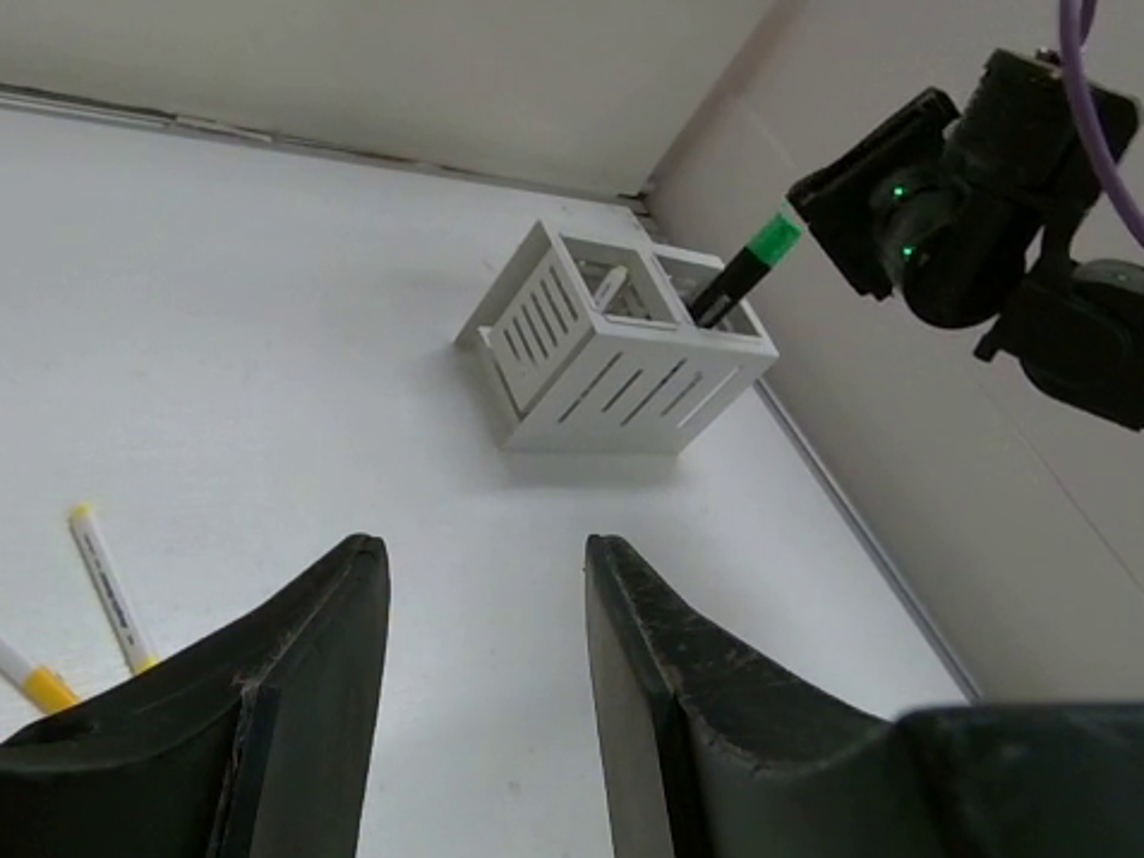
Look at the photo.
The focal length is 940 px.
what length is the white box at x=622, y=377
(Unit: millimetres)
225 mm

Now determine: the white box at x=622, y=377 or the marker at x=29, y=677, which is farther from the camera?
The white box

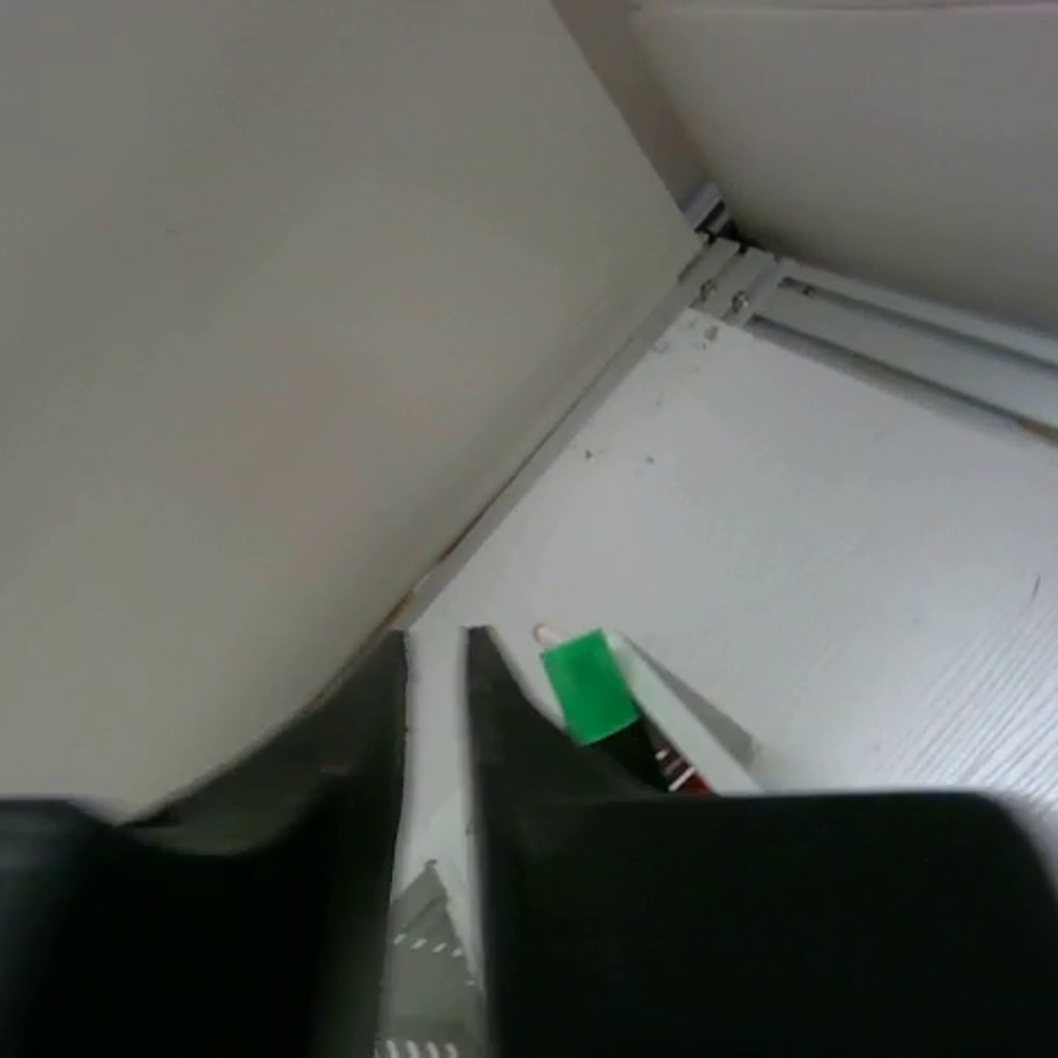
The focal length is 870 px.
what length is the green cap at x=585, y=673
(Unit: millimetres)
35 mm

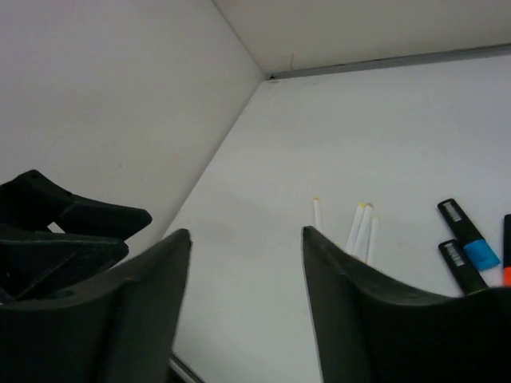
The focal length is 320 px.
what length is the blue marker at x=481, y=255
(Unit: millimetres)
103 mm

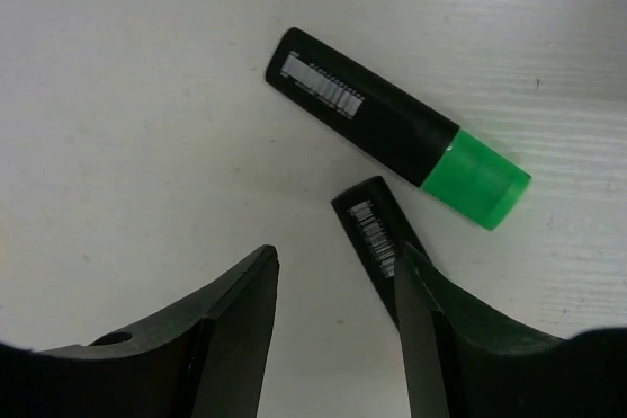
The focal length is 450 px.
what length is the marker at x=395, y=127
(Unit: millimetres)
103 mm

